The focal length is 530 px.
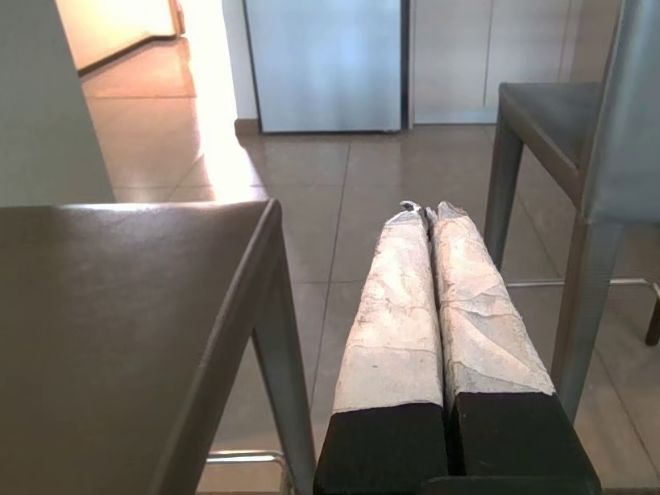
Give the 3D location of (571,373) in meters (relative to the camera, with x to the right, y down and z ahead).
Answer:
(0.297, 0.155, 0.616)

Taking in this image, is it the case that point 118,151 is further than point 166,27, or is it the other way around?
point 166,27

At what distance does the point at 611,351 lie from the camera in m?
1.09

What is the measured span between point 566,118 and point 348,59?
5.336 feet

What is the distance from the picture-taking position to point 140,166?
2.15m

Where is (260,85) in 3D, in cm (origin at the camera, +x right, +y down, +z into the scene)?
(-28.7, -69.0, 228.0)

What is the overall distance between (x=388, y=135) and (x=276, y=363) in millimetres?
1896

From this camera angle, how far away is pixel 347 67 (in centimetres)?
219.5

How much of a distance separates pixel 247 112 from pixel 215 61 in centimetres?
123.5

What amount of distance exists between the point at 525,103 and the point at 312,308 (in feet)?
2.38

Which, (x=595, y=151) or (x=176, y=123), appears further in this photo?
(x=176, y=123)

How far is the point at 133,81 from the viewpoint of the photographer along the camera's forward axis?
3.35 metres

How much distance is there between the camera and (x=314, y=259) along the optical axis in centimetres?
148.6

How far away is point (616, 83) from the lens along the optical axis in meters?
0.45

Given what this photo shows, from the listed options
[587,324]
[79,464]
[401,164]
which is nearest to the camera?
[79,464]

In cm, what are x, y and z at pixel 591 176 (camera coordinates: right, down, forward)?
(26.3, -7.1, 50.4)

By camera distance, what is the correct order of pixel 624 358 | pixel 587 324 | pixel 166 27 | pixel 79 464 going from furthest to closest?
1. pixel 166 27
2. pixel 624 358
3. pixel 587 324
4. pixel 79 464

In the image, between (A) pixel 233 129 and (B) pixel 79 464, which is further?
(A) pixel 233 129

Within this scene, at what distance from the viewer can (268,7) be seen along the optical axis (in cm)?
210.4

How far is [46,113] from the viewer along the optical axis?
1066 mm

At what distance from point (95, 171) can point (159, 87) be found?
216.3 centimetres

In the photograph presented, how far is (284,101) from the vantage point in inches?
90.78

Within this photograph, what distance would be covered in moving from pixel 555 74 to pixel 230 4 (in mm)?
1404
